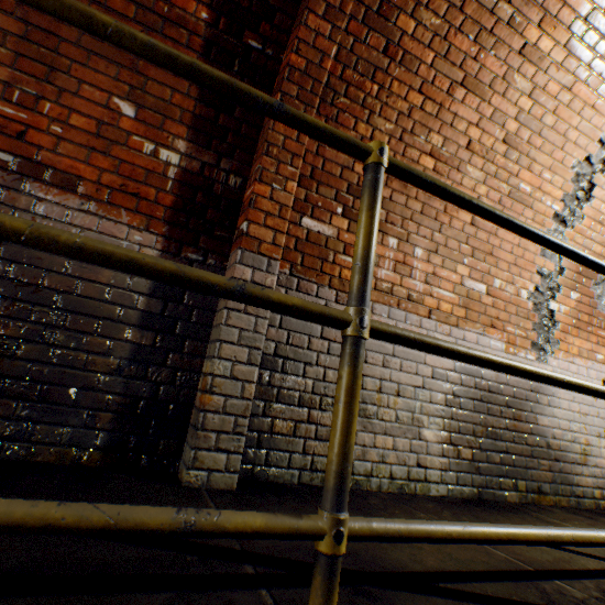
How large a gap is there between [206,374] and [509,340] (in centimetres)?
275

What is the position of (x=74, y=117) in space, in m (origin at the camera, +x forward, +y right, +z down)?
(1.92, -1.30, -1.06)

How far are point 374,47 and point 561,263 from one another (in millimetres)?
2787

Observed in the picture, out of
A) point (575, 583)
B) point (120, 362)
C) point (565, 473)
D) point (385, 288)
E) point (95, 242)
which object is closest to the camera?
point (95, 242)

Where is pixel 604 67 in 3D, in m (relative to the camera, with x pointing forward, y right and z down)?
(2.92, 2.44, -1.91)

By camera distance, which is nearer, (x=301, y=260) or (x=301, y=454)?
(x=301, y=454)

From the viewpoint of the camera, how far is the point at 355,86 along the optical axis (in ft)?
8.39

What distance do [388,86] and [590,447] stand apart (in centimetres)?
378

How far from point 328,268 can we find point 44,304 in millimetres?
1724

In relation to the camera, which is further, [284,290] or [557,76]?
[557,76]

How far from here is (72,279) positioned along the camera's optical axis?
1.83 meters

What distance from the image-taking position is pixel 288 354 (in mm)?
2320

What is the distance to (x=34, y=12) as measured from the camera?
1839 mm

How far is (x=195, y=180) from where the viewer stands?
7.17 ft

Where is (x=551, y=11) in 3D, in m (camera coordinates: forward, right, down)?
(2.60, 1.82, -2.13)

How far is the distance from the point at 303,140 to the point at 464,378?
2.25 metres

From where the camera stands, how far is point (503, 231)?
3.32 m

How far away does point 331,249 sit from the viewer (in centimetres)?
257

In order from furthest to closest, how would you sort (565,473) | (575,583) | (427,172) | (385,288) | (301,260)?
(565,473) > (427,172) > (385,288) > (301,260) > (575,583)

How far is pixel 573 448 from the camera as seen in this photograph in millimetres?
3436

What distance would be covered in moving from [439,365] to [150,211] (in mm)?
2399

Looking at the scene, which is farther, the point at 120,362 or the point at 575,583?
the point at 120,362

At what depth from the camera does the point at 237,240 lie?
2.14 metres
